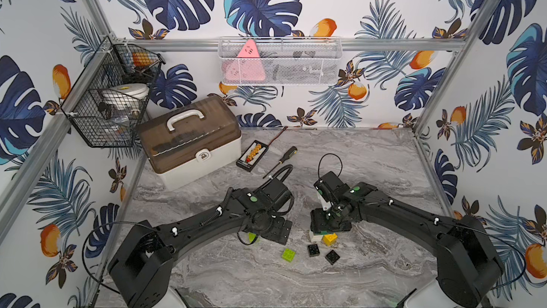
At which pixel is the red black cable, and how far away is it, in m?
(284, 128), 1.236 m
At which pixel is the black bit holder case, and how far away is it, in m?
(252, 156), 1.113 m
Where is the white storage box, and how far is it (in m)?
(191, 142), 0.904 m
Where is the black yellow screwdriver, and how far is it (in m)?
(293, 150), 1.125 m
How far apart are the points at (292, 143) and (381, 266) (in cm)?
56.7
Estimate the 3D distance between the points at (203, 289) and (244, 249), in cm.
16.5
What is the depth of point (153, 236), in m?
0.47
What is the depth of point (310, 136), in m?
1.21
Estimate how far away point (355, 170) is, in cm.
110.1
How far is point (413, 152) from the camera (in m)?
1.16
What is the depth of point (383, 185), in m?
1.05
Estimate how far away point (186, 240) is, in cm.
47.7
